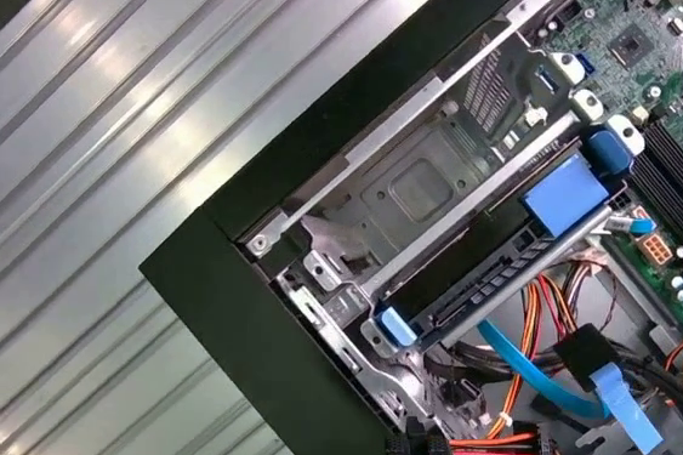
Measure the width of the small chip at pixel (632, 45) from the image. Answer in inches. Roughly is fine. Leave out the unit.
1
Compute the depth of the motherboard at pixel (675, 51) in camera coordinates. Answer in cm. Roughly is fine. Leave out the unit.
31
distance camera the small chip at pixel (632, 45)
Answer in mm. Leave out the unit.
305
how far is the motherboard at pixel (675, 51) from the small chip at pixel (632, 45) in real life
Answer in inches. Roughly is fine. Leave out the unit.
1
